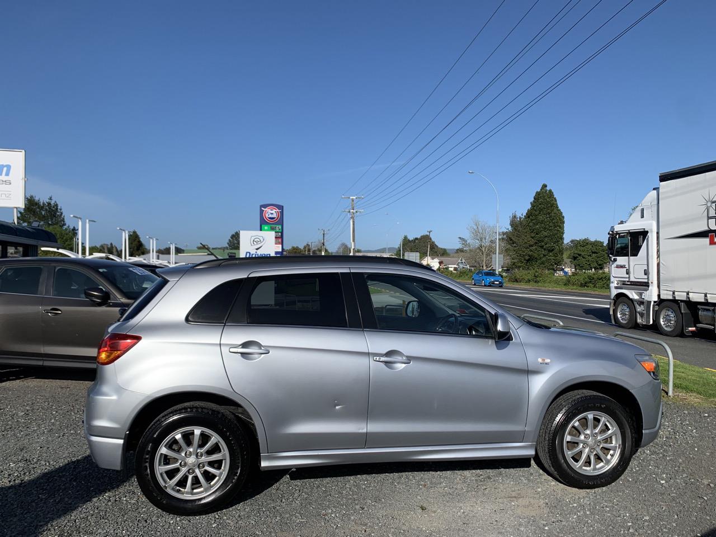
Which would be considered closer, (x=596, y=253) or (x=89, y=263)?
(x=89, y=263)

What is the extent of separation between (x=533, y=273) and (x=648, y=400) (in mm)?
53459

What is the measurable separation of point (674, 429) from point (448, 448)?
2.93 metres

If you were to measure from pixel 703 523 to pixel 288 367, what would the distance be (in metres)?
2.98

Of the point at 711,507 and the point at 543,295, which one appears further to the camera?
the point at 543,295

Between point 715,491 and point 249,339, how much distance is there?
3682 mm

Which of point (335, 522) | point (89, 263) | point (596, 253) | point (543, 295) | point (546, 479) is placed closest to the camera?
point (335, 522)

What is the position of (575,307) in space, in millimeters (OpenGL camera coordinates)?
(9793, -1752, -23562)

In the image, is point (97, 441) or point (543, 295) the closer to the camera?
point (97, 441)

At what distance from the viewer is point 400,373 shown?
3.77 m

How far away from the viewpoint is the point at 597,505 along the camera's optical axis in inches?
148

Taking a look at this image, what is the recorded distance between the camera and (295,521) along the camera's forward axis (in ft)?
11.6

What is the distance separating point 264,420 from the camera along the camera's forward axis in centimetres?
366

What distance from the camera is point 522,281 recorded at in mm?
56281

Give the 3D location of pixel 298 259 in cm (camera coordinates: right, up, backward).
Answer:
(-48, 7, -420)

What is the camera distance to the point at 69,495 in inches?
153

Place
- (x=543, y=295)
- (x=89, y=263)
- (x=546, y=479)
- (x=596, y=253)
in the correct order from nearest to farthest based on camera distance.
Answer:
1. (x=546, y=479)
2. (x=89, y=263)
3. (x=543, y=295)
4. (x=596, y=253)

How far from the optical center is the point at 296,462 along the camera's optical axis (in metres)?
3.71

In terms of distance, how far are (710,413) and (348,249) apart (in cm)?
7083

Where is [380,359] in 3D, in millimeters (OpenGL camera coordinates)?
(163, -652, -3752)

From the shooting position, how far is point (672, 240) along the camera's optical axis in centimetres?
1318

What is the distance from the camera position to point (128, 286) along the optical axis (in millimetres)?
7512

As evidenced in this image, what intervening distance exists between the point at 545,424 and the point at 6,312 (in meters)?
6.68
